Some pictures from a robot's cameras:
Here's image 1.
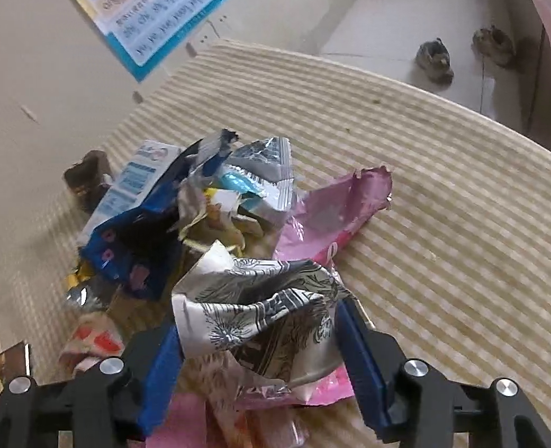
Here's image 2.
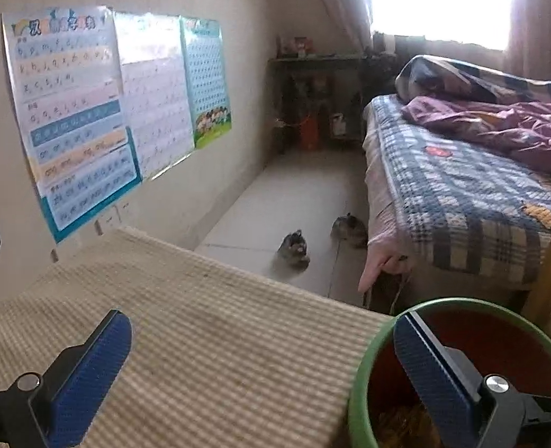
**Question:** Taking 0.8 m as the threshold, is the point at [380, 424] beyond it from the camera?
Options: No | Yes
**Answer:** No

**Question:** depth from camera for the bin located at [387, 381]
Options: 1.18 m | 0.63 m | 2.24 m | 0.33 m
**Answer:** 0.33 m

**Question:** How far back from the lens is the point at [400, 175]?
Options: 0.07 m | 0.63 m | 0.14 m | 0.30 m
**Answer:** 0.63 m

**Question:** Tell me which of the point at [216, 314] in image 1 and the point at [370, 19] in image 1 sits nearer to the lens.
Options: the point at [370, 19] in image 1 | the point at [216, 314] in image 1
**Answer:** the point at [216, 314] in image 1

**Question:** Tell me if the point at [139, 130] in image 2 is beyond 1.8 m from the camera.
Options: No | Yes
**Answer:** No

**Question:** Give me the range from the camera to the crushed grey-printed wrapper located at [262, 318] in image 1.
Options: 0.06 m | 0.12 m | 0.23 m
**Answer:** 0.12 m

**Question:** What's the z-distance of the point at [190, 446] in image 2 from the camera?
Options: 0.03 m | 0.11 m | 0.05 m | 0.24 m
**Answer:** 0.24 m

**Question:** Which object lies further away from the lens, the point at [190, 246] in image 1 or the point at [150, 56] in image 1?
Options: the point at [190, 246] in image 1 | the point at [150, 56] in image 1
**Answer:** the point at [150, 56] in image 1

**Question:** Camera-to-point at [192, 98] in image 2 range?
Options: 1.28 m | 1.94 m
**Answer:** 1.28 m

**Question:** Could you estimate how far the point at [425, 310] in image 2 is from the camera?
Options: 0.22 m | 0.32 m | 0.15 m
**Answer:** 0.32 m

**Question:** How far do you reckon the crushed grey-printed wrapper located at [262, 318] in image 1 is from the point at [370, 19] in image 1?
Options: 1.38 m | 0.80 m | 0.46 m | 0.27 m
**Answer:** 1.38 m

